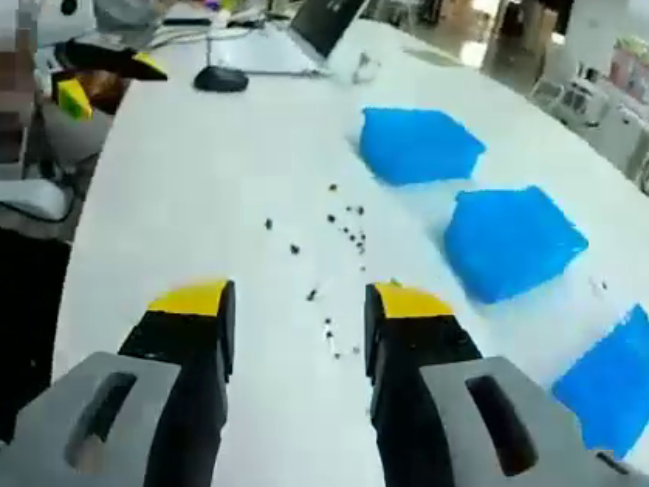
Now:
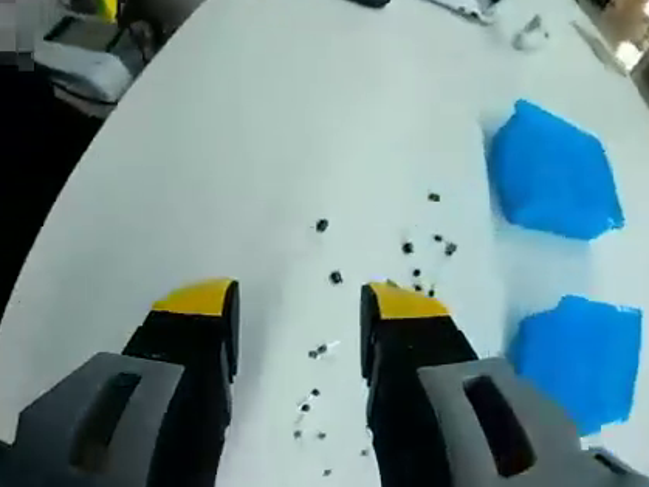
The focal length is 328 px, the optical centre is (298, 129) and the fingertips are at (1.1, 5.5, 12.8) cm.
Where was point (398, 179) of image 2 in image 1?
[304, 190]
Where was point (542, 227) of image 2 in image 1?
[424, 179]
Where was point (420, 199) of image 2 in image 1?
[324, 192]
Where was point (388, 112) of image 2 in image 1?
[278, 152]
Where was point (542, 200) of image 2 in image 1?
[412, 161]
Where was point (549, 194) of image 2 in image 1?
[415, 156]
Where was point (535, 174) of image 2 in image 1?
[395, 144]
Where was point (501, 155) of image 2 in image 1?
[367, 148]
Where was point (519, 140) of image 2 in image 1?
[376, 133]
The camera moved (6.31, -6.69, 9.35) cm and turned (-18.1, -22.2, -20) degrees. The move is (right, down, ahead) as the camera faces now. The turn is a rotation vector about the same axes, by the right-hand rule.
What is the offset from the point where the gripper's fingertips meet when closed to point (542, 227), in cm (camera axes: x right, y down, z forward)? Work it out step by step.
In image 1: (424, 179)
Lens distortion: too large to triangulate
Depth by eye ≈ 24.1 cm
Right of the camera ≈ 23.6 cm
Down from the camera ≈ 9.4 cm
From the fingertips = (right, down, depth) − fingertips = (23.6, 9.4, 24.1) − (1.1, 5.5, 12.8) = (22.5, 3.9, 11.3) cm
Is that point where the fingertips would close? no
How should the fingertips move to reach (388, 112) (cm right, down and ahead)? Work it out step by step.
In image 1: (278, 152)
Lens distortion: small
With the camera's turn undone = (278, 152) rotated by (18.1, 22.2, 20) degrees = (421, 61)
Shift in y = 61 − 112 = -51 px
Pixels from centre = 61 − 129 = -68 px
Depth = (focal length × move down − pixels from centre × move ahead) ÷ shift = (328 × (-6.69) − (-68) × 9.35) ÷ (-51) = (-2194.32 − (-635.8)) ÷ (-51) = -1558.52 ÷ (-51) = 30.6 cm
Right of the camera ≈ 8.6 cm
Down from the camera ≈ -1.6 cm
From the fingertips = (right, down, depth) − fingertips = (8.6, -1.6, 30.6) − (1.1, 5.5, 12.8) = (7.5, -7.1, 17.8) cm
Is that point where the fingertips would close? no
